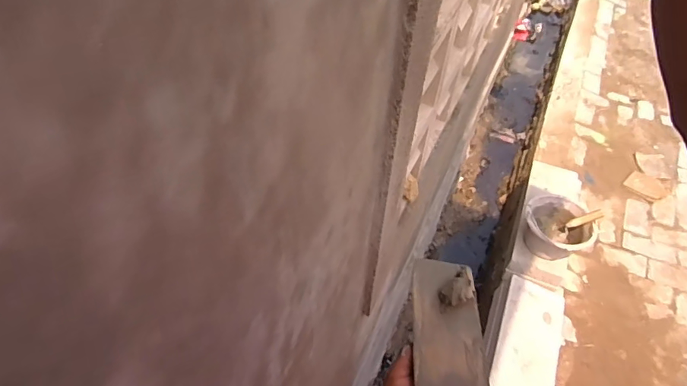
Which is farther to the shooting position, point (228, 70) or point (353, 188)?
point (353, 188)

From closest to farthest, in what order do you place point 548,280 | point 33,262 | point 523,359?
point 33,262 → point 523,359 → point 548,280

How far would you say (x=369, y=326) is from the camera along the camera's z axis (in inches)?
42.38

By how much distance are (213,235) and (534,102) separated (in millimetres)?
2754

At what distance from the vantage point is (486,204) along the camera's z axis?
2.178 meters

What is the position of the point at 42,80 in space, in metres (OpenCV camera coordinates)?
(-0.074, -0.027, 0.108)

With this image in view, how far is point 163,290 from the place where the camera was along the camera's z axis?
0.622 feet

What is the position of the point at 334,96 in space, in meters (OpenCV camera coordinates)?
(-0.007, -0.066, 0.304)

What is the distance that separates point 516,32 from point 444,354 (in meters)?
2.186

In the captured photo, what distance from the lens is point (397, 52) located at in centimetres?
41.0

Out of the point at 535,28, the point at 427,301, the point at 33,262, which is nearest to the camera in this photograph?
the point at 33,262

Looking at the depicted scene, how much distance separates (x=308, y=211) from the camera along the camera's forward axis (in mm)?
334

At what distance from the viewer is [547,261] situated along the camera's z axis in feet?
5.003

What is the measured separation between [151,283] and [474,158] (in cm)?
234.1

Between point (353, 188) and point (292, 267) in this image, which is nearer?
point (292, 267)

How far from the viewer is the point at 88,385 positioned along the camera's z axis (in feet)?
0.543

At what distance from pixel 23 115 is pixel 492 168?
2.363 m

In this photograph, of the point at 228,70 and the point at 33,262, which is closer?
the point at 33,262

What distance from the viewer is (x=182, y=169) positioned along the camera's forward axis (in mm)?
173

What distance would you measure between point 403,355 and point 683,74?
349 millimetres

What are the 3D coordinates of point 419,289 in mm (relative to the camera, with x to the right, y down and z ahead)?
(87, 110, 504)

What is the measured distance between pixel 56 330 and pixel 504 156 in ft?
7.819

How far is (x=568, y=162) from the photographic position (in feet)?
6.614
